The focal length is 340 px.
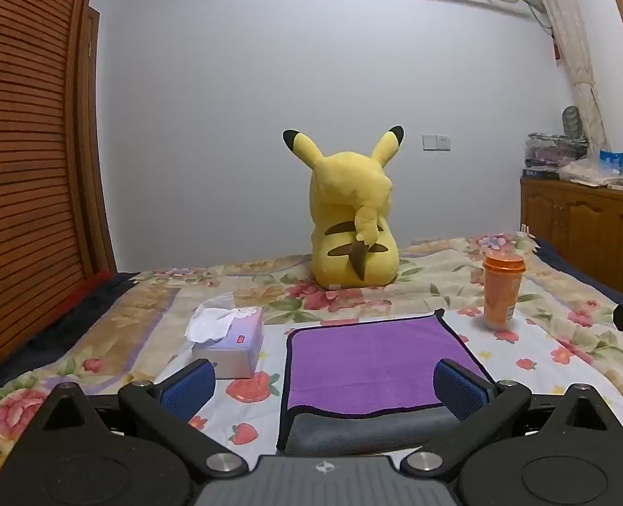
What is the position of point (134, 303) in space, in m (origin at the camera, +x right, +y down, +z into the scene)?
(-0.470, 0.123, 0.810)

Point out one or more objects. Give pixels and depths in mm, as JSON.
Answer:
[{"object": "tissue box", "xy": [231, 339], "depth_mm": 493}, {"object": "towel", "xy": [369, 359], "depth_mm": 511}, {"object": "yellow plush", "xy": [352, 222], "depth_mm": 872}, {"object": "bed", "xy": [565, 364], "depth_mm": 411}, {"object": "orange cup", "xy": [501, 291], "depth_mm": 539}]

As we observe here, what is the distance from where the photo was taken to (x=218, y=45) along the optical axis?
64.36 inches

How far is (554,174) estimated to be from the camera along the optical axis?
60.57 inches

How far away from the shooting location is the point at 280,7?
1595mm

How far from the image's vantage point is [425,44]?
1.665 m

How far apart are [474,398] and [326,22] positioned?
6.776 ft

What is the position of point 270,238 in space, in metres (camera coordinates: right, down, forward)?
(-0.230, -0.082, 1.913)

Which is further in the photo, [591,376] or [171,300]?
[171,300]

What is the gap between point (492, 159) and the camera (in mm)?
1827

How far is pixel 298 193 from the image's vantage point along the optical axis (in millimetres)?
1859

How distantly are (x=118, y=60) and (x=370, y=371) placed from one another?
7.238ft

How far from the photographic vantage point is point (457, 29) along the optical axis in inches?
64.23

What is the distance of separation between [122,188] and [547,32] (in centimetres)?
300.2

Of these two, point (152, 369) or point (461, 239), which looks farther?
point (461, 239)

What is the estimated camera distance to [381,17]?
1.624 meters

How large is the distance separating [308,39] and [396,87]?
1.855 ft

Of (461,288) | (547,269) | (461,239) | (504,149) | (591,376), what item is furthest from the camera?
(504,149)
